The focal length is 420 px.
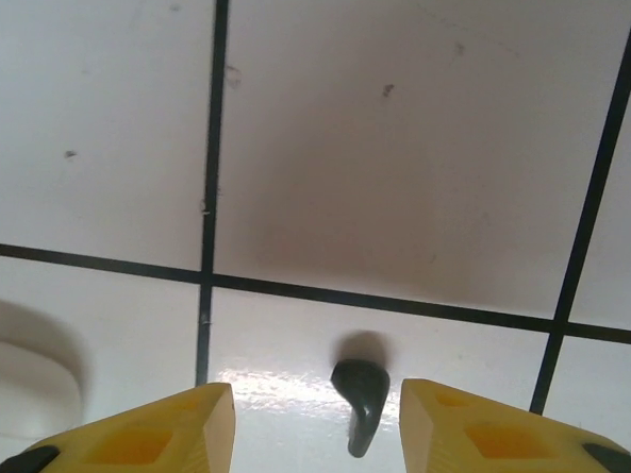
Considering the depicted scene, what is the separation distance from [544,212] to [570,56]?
3.8 cm

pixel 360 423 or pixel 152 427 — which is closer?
pixel 152 427

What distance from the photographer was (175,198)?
0.385ft

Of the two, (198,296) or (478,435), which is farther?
(198,296)

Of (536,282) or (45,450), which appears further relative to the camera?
(536,282)

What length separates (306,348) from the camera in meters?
0.123

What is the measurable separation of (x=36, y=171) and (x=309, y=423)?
0.110 meters

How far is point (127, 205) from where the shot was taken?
11.9 cm

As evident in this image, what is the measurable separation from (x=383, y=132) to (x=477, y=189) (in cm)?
2.9

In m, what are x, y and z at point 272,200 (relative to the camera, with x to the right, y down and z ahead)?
(-0.012, -0.010, 0.115)

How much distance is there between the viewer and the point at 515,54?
103mm

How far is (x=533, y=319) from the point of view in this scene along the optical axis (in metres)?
0.116

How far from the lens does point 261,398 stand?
0.419 feet

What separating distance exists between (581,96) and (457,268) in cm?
5.1

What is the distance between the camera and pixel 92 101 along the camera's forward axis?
0.373 ft

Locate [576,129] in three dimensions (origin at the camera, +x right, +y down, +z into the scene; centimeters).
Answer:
(6.4, -2.7, 10.5)

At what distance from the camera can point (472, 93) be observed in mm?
106

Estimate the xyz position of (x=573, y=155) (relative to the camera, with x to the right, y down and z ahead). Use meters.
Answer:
(0.065, -0.020, 0.106)

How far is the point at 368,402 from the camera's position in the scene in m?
0.116

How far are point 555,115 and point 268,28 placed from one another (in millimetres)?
75

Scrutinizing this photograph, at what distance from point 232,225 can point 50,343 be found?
0.073 meters
